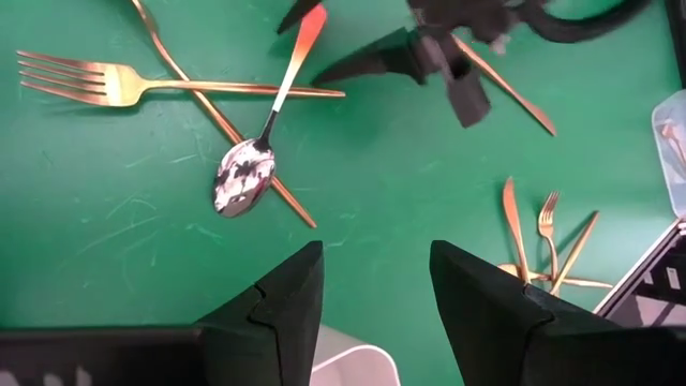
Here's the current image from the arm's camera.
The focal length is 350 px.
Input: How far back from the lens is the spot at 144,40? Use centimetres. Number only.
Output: 20.9
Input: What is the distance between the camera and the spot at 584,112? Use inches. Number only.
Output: 17.1
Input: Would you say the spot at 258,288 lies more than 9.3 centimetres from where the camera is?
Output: no
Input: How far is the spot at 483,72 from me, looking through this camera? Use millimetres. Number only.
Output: 348
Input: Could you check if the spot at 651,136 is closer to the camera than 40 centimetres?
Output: no
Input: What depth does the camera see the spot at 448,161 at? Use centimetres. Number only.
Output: 32.5
